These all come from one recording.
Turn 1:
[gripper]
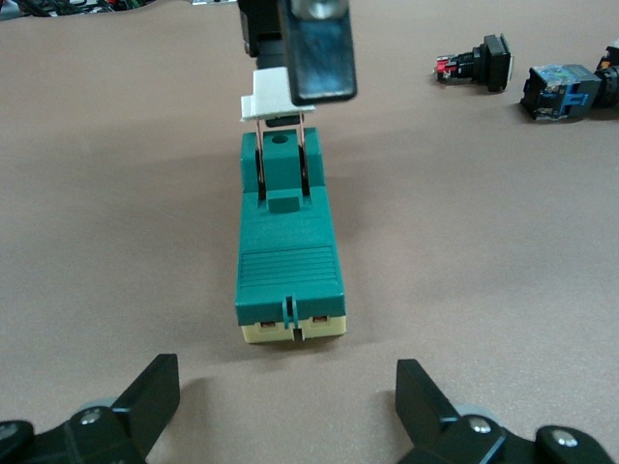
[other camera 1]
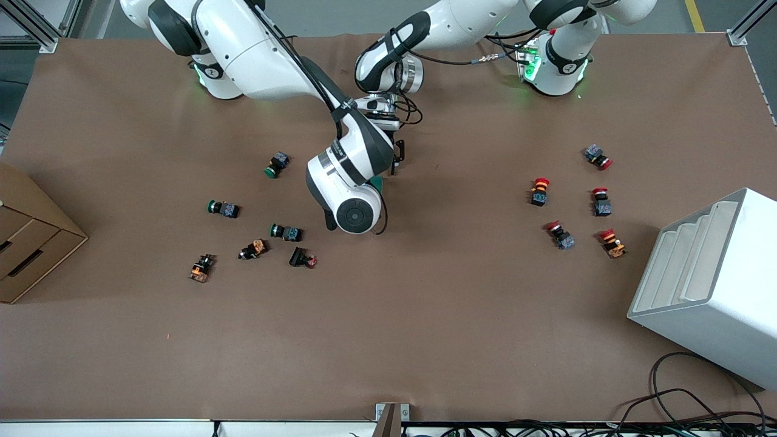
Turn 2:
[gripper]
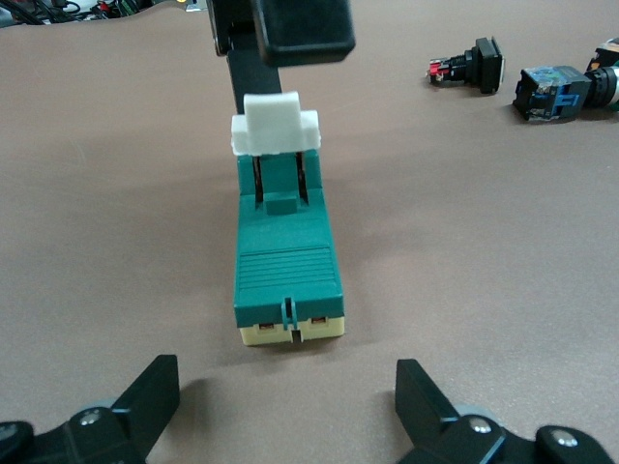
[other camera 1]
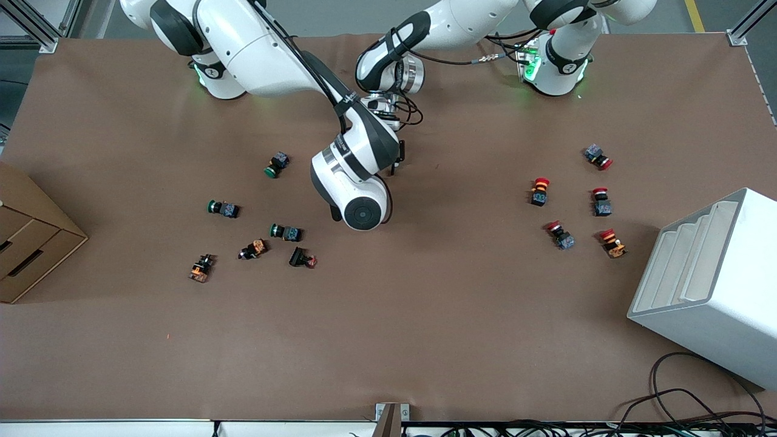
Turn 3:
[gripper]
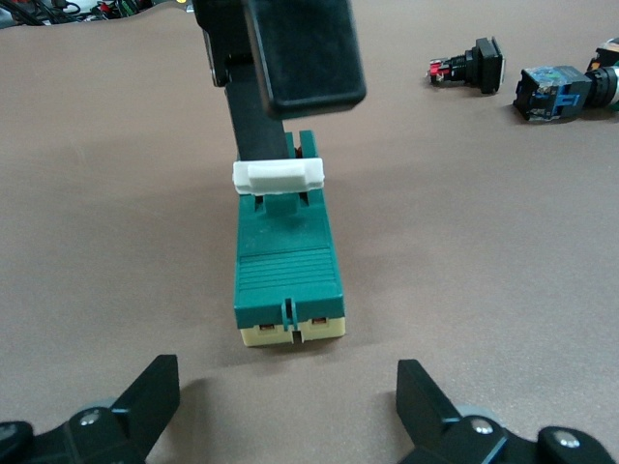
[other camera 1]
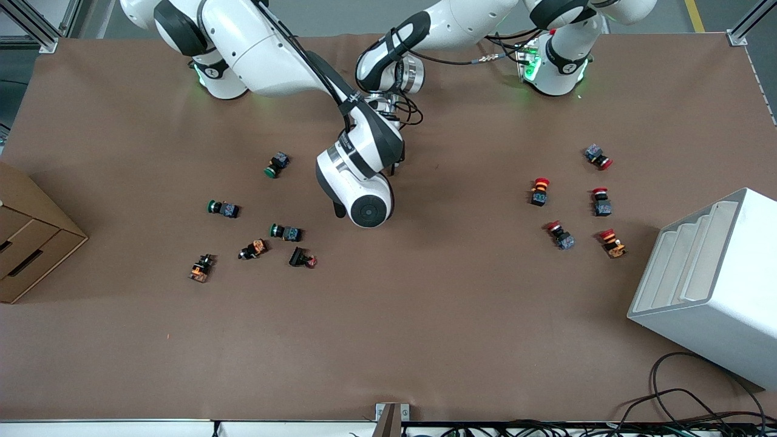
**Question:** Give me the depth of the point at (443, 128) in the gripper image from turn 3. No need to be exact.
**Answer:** 293 mm

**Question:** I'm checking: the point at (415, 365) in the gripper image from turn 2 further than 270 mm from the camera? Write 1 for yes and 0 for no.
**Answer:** 0

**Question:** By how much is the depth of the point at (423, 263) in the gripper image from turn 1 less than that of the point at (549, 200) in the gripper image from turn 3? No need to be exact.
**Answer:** 31 mm

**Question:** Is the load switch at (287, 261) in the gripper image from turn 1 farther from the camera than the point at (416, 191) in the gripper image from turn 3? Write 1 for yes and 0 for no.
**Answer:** 0

